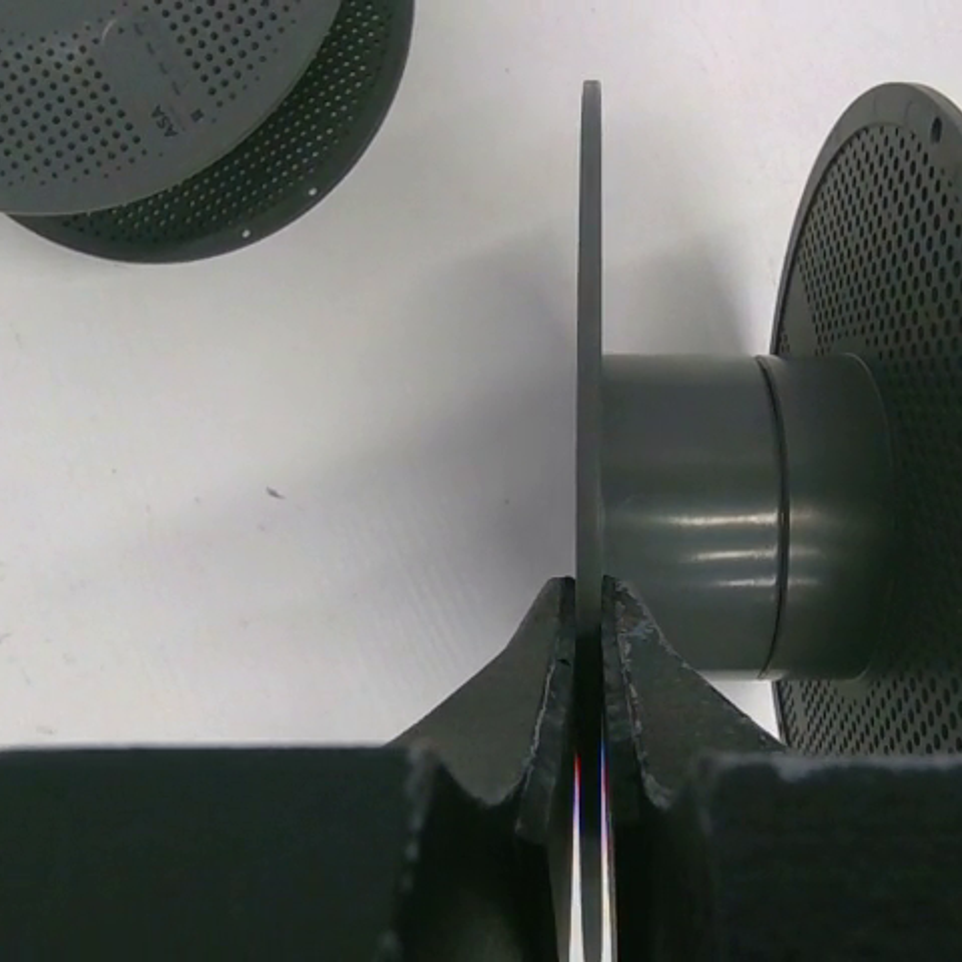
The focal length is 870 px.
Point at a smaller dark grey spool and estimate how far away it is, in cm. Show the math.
Pixel: (748, 449)
Edges: (747, 357), (747, 674)
Span in the image = 674 - 357 = 317 px
Real span ~ 6.9 cm
Depth = focal length * real span / span in the image = 870 * 6.9 / 317 = 18.9 cm
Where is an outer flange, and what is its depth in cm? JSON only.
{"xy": [906, 279], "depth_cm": 17.3}
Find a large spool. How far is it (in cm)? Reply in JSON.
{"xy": [151, 125], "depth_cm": 26.2}
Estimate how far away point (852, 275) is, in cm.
19.8
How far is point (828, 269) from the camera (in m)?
0.21
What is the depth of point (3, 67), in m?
0.26
